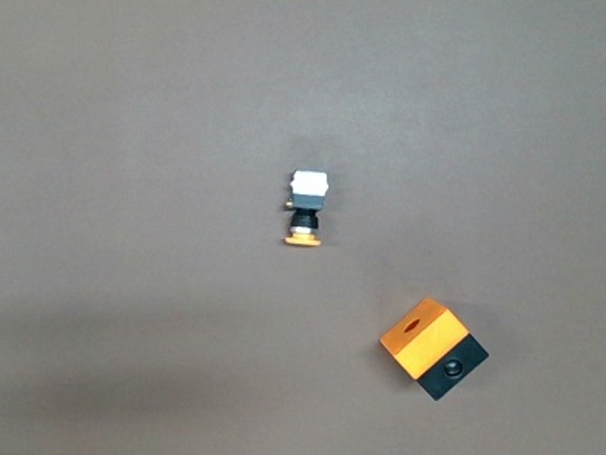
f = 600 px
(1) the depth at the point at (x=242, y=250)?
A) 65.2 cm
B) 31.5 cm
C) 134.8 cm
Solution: A
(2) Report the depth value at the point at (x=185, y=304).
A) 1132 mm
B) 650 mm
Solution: B
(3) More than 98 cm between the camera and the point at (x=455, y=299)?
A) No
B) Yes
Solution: A
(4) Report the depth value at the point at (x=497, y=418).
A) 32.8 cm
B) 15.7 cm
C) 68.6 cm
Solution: C
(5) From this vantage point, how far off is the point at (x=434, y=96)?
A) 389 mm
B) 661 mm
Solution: B
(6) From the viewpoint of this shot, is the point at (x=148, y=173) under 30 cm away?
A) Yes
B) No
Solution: B
